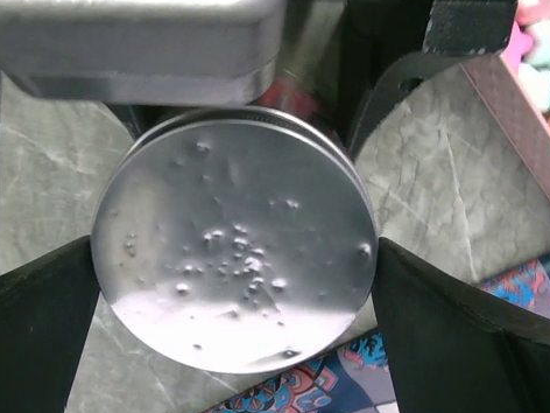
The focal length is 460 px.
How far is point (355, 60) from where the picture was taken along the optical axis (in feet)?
0.56

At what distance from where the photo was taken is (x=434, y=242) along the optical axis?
24.3 cm

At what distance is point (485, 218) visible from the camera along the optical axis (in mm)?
238

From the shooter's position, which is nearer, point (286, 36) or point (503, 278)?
point (286, 36)

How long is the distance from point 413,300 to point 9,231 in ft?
0.74

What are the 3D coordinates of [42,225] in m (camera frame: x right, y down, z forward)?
(-0.127, 0.011, 0.243)

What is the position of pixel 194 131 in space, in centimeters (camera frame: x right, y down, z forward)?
(-2.1, -2.0, 11.8)

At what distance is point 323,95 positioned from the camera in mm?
214

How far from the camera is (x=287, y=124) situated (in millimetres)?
125

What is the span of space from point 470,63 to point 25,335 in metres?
0.19

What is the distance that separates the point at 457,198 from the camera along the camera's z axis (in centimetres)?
23.4

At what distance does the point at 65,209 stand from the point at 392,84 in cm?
18.0

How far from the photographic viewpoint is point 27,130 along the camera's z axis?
222 mm

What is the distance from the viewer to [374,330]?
0.861ft

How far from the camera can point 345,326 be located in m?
0.14

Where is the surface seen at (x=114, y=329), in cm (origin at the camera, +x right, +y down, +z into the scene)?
(-9.6, 7.3, 27.0)

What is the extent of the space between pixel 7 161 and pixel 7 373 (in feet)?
0.56

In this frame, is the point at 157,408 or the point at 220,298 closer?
the point at 220,298

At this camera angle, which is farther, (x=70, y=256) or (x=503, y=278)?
(x=503, y=278)

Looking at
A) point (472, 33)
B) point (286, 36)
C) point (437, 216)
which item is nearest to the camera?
point (472, 33)

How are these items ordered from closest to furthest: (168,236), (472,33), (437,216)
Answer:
(472,33) < (168,236) < (437,216)

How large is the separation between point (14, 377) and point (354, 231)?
0.09 metres

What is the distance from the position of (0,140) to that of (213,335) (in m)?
0.16
